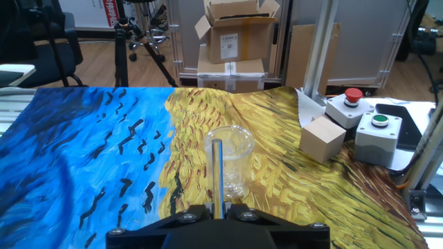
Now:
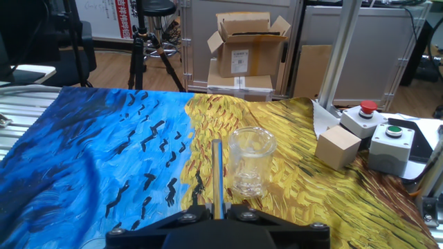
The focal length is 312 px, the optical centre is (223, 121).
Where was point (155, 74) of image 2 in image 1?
[146, 62]
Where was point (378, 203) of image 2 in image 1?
[365, 197]
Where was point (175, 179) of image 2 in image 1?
[153, 183]
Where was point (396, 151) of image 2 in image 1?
[383, 142]
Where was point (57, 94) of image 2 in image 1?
[32, 96]
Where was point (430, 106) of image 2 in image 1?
[427, 81]
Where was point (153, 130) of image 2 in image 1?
[131, 130]
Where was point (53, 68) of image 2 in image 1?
[32, 67]
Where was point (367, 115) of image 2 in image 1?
[352, 104]
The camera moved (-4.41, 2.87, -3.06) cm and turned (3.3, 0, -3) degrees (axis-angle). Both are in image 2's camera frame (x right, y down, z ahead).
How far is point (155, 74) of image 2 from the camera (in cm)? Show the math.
In image 1: (146, 62)
Lens distortion: small
Without the rotation = (146, 62) rotated by (-3.3, 0, 3) degrees = (149, 77)
Parallax in x = 149 - 155 = -6 px, too small to triangulate
Depth ~ 272.0 cm
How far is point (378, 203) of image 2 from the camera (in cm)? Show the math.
In image 1: (365, 197)
Lens distortion: small
Without the rotation = (365, 197) rotated by (-3.3, 0, 3) degrees = (363, 224)
Parallax in y = 224 - 203 = 21 px
Pixels from centre = 224 - 121 = 103 px
Depth = (focal length * move down - pixels from centre * move ahead) / parallax = (312 * 2.87 - 103 * (-3.06)) / 21 = (895.44 - (-315.18)) / 21 = 1210.62 / 21 = 57.6 cm
